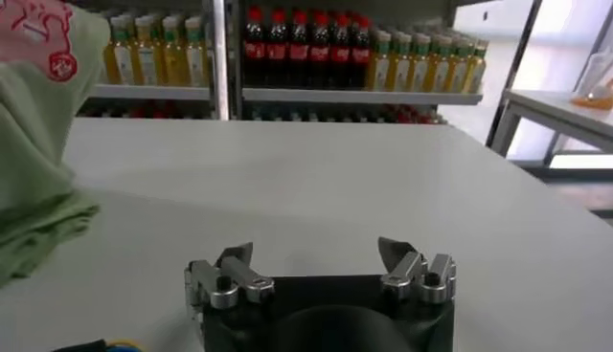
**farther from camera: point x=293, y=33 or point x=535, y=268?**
point x=293, y=33

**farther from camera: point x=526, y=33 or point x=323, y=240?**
point x=526, y=33

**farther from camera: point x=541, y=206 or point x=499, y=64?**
point x=499, y=64

